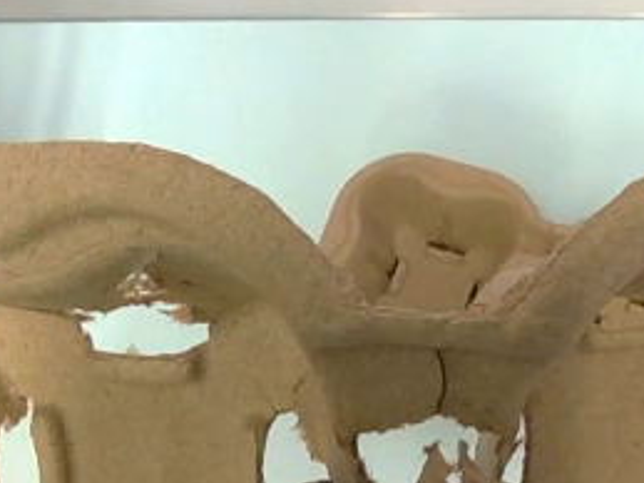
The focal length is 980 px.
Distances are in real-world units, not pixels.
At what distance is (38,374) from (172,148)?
1.416 feet

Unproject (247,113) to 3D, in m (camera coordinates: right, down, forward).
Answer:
(-0.042, -0.072, 0.589)

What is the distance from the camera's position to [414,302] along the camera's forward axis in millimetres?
500

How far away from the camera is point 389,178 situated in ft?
1.599

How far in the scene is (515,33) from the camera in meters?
0.578

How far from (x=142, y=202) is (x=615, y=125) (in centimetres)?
47.0

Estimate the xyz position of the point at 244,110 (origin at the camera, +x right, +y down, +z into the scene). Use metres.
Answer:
(-0.043, -0.074, 0.591)

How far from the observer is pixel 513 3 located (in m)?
0.589

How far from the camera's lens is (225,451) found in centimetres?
15.7

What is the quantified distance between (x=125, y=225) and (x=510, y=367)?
4.8cm

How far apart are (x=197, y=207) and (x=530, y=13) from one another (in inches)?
19.95

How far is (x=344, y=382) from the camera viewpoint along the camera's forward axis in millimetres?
117

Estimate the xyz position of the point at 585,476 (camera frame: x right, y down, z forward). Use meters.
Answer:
(0.044, 0.039, 0.157)

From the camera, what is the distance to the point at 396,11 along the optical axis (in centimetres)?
60.2

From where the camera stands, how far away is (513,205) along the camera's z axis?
468mm

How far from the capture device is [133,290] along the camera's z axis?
13.2 centimetres
